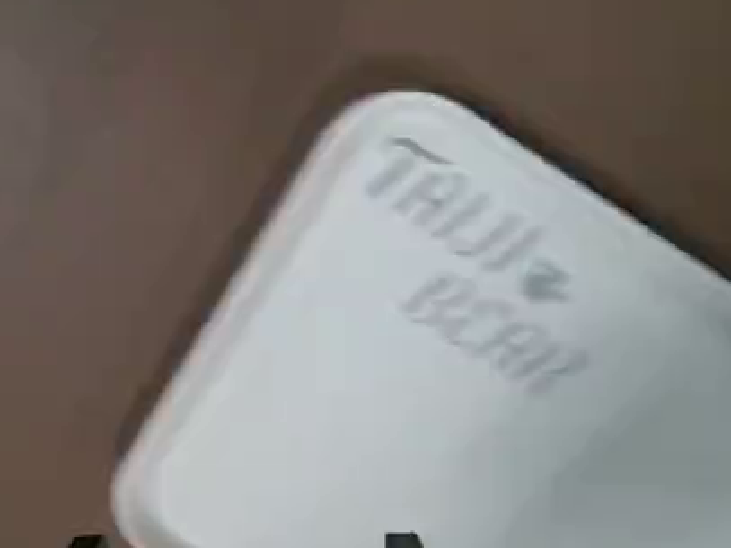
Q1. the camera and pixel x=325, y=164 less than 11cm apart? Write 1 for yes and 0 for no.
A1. 0

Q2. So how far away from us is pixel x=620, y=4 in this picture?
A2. Roughly 24.4cm.

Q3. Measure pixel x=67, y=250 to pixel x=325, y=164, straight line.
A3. They're about 11.2cm apart.

